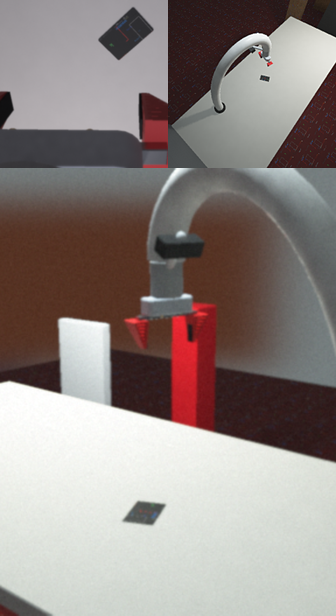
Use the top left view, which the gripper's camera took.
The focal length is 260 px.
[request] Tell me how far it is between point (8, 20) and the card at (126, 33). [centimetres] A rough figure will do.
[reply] 20 cm
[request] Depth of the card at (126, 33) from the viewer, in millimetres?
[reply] 439 mm
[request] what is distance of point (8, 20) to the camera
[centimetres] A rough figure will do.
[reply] 47 cm
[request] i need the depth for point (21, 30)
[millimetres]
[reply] 475 mm
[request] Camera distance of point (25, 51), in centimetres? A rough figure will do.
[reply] 49 cm
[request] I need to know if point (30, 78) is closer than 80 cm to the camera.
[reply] Yes
